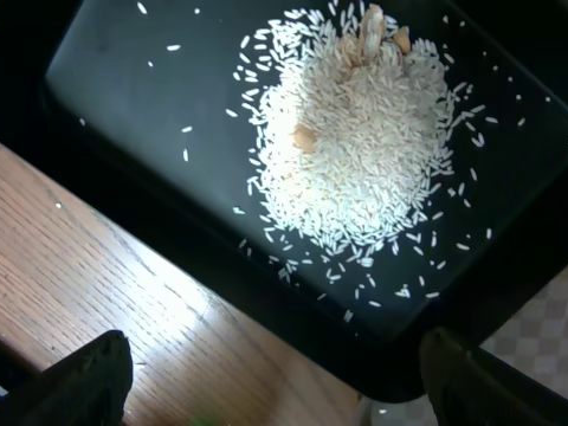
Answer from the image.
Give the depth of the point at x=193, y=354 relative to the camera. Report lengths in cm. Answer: 24.9 centimeters
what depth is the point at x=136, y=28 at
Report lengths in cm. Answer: 19.2 centimeters
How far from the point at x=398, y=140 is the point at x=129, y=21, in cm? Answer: 14.8 centimeters
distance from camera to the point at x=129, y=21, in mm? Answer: 191 millimeters
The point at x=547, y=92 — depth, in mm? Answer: 194 millimeters
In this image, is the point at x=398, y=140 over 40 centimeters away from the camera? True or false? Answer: false
